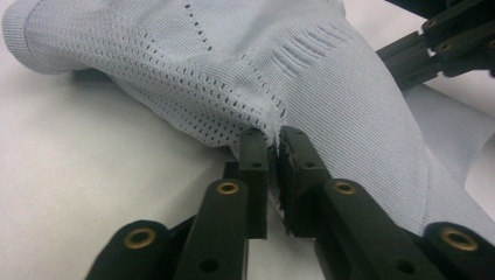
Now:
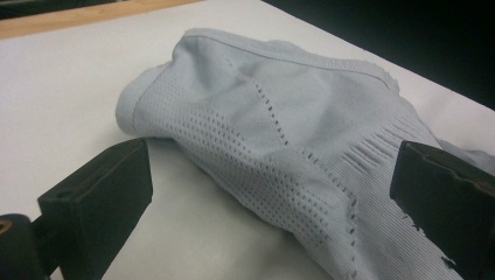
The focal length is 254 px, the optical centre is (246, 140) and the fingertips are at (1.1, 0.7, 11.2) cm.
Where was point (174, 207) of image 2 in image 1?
[110, 152]
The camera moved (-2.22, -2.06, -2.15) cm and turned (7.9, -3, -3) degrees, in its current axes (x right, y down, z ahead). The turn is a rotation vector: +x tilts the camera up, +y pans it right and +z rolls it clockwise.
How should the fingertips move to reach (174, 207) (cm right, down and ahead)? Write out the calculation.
In image 1: (110, 152)
Lens distortion: small
Without the rotation = (110, 152) rotated by (-7.9, 3, 3) degrees = (124, 180)
Shift in x = 124 - 174 = -50 px
Pixels from centre = 124 - 246 = -122 px
Depth = (focal length × move right - pixels from centre × move ahead) / shift = (254 × (-2.22) - (-122) × (-2.15)) / (-50) = (-563.88 - 262.3) / (-50) = -826.18 / (-50) = 16.5 cm
Right of the camera = (x - centre x) × depth / focal length = (174 - 246) × 16.5 / 254 = -4.7 cm
Down from the camera = (y - centre y) × depth / focal length = (207 - 140) × 16.5 / 254 = 4.4 cm
From the fingertips = (right, down, depth) - fingertips = (-4.7, 4.4, 16.5) - (1.1, 0.7, 11.2) = (-5.8, 3.7, 5.3) cm
Would closing now pinch that exact spot? no
